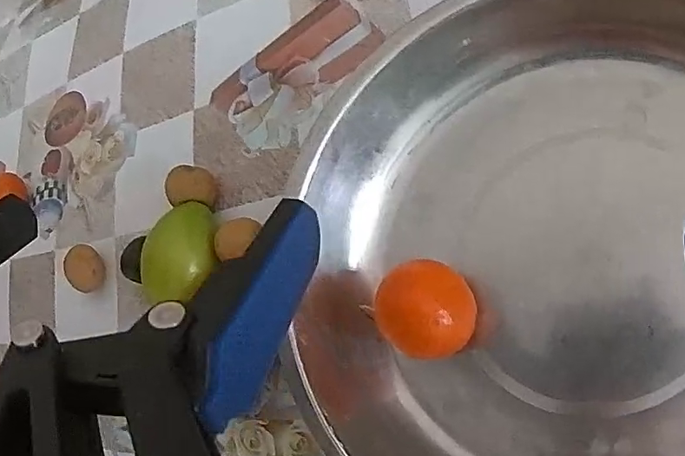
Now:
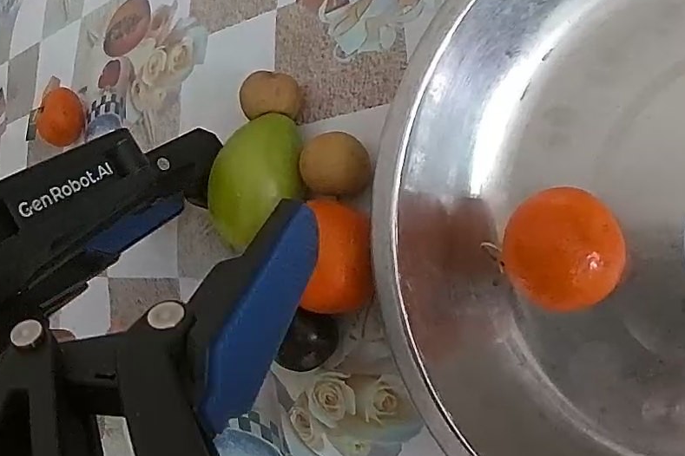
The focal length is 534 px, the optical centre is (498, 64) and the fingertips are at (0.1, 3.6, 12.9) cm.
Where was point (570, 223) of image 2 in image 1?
[426, 287]
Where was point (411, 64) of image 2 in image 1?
[298, 159]
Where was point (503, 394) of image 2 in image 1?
[393, 434]
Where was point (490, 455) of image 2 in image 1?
out of view
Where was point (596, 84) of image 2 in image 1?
[454, 172]
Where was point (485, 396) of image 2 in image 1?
[378, 436]
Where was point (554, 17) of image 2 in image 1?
[416, 117]
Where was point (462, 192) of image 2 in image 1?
[343, 265]
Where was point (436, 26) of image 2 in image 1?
[317, 127]
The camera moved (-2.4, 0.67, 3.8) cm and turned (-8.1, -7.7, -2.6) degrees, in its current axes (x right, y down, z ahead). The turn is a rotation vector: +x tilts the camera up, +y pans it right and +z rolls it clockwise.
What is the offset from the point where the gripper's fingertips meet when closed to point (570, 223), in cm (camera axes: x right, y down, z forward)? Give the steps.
Same point in image 1: (426, 287)
Lens distortion: too large to triangulate
Estimated depth ≈ 14.1 cm
Right of the camera ≈ 2.0 cm
Down from the camera ≈ 4.4 cm
Offset = (right, down, depth) − fingertips = (2.0, 4.4, 14.1) − (0.1, 3.6, 12.9) = (1.9, 0.8, 1.2) cm
Would the fingertips close on that exact spot? maybe
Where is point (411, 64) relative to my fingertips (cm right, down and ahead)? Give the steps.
Same point in image 1: (298, 159)
Lens distortion: too large to triangulate
Estimated depth ≈ 16.9 cm
Right of the camera = (x − centre x) × depth / focal length = (411 − 498) × 16.9 / 534 = -2.8 cm
Down from the camera = (y − centre y) × depth / focal length = (64 − 64) × 16.9 / 534 = 0.0 cm
Offset = (right, down, depth) − fingertips = (-2.8, 0.0, 16.9) − (0.1, 3.6, 12.9) = (-2.9, -3.6, 4.0) cm
Would the fingertips close on that exact spot? no
